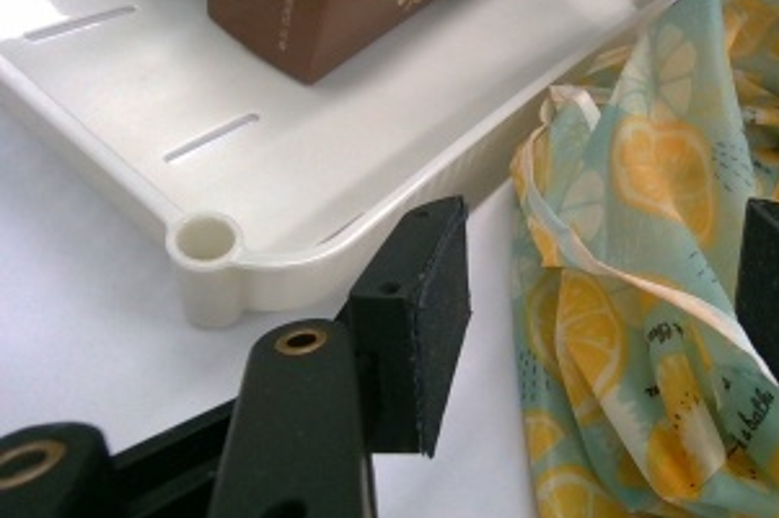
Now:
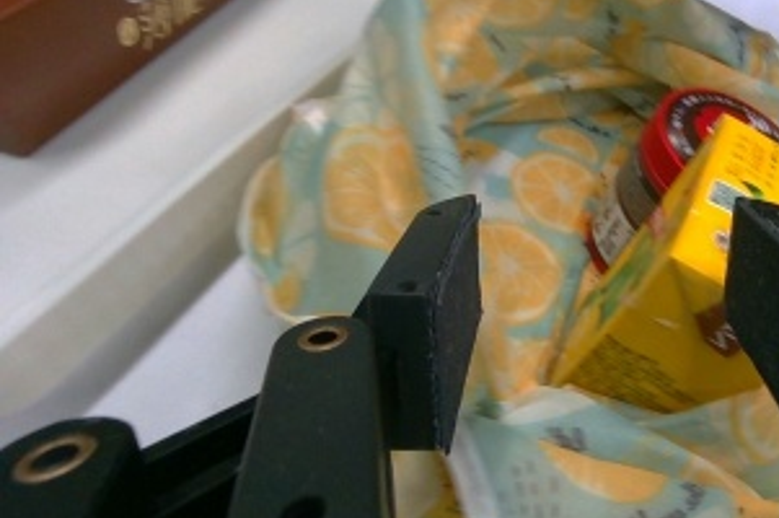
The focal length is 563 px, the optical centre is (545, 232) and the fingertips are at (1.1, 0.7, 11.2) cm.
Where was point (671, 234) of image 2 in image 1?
out of view
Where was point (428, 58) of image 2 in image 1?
[727, 67]
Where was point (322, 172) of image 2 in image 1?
[612, 149]
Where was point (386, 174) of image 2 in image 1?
[658, 163]
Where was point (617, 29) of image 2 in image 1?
out of view
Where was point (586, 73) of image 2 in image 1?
[768, 111]
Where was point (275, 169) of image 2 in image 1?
[542, 139]
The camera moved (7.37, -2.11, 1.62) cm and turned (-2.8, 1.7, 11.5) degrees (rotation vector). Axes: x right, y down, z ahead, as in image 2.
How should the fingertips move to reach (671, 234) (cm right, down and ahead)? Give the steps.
Same point in image 1: out of view, so can't triangulate
Depth by eye: about 13.5 cm
Right of the camera = (x - centre x) * depth / focal length = (671 - 545) * 13.5 / 563 = 3.0 cm
Down from the camera = (y - centre y) * depth / focal length = (234 - 232) * 13.5 / 563 = 0.0 cm
From the fingertips = (right, down, depth) - fingertips = (3.0, 0.0, 13.5) - (1.1, 0.7, 11.2) = (1.9, -0.7, 2.3) cm
Is that point where the fingertips would close? no
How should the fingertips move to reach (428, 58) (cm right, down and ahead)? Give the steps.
Same point in image 1: (727, 67)
Lens distortion: small
With the camera's turn undone = (727, 67) rotated by (2.8, -1.7, -11.5) degrees = (672, 6)
Shift in x = 672 - 428 = 244 px
Pixels from centre = 672 - 545 = 127 px
Depth = (focal length * move right - pixels from centre * move ahead) / shift = (563 * 7.37 - 127 * 1.62) / 244 = (4149.31 - 205.74) / 244 = 3943.57 / 244 = 16.2 cm
Right of the camera = (x - centre x) * depth / focal length = (428 - 545) * 16.2 / 563 = -3.4 cm
Down from the camera = (y - centre y) * depth / focal length = (58 - 232) * 16.2 / 563 = -5.0 cm
From the fingertips = (right, down, depth) - fingertips = (-3.4, -5.0, 16.2) - (1.1, 0.7, 11.2) = (-4.5, -5.7, 5.0) cm
Is that point where the fingertips would close? no
